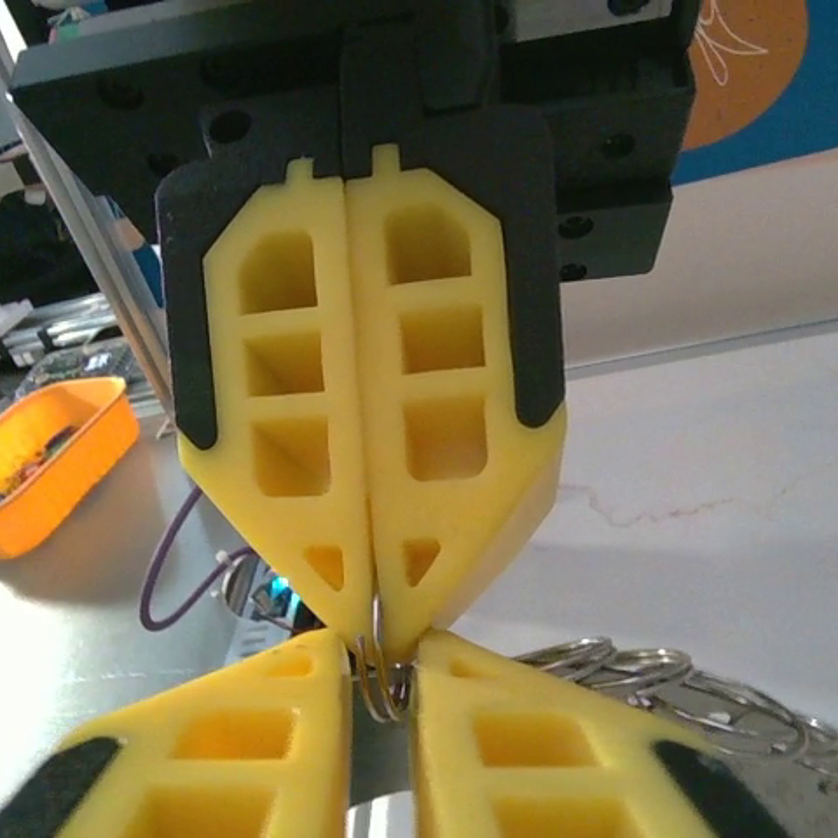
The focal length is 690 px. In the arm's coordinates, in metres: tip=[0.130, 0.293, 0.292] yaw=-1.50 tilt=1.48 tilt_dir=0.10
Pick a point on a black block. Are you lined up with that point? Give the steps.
Black block: at (397, 89)
Spot straight below the gripper: (383, 664)
Gap right in the picture ≈ 0.018 m
Gap up in the picture ≈ 0.033 m
Picture right, in the arm's axes = (cos(yaw), sin(yaw)) = (cos(-1.50), sin(-1.50)) = (0.071, -0.997)
Picture up, in the arm's axes = (-sin(yaw), cos(yaw)) = (0.997, 0.071)
Move = gap right * picture right + gap up * picture up = 0.018 * (0.071, -0.997) + 0.033 * (0.997, 0.071) = (0.034, -0.016) m
New position = tip + move = (0.130, 0.293) + (0.034, -0.016) = (0.164, 0.277) m
Length of the move = sqrt(0.034^2 + (-0.016)^2) = 0.038 m
Lined up (within 0.02 m)? 0.038 >= 0.02, so no
